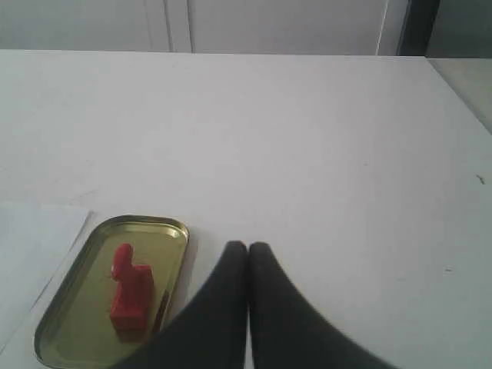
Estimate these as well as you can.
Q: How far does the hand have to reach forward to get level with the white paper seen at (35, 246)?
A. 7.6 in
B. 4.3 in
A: A. 7.6 in
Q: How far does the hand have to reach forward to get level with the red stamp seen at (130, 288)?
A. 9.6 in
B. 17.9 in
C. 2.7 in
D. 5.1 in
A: D. 5.1 in
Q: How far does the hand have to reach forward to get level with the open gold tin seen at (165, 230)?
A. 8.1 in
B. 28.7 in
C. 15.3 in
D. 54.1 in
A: A. 8.1 in
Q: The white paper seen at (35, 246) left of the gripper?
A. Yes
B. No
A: A. Yes
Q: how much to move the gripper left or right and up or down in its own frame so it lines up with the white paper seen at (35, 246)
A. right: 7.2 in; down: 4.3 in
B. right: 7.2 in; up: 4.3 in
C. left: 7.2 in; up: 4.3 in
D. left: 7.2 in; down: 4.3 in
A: D. left: 7.2 in; down: 4.3 in
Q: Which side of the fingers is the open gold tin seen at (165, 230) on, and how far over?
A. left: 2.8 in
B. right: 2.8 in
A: A. left: 2.8 in
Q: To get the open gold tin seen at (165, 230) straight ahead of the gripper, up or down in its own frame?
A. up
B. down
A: B. down
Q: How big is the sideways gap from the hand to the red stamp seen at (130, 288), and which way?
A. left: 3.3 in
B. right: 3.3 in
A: A. left: 3.3 in
